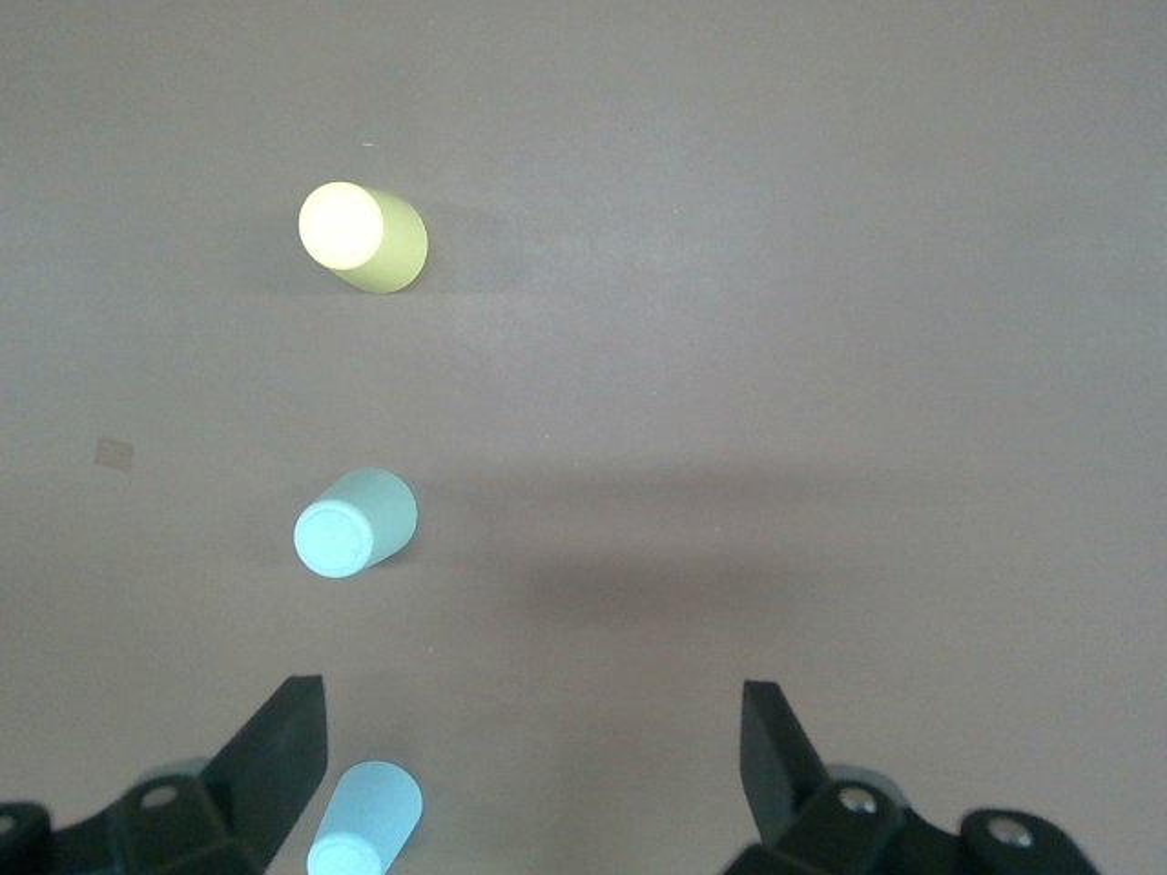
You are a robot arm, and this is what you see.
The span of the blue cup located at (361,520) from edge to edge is 6cm.
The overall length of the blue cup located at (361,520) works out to 10cm.
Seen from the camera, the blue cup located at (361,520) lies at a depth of 49cm.
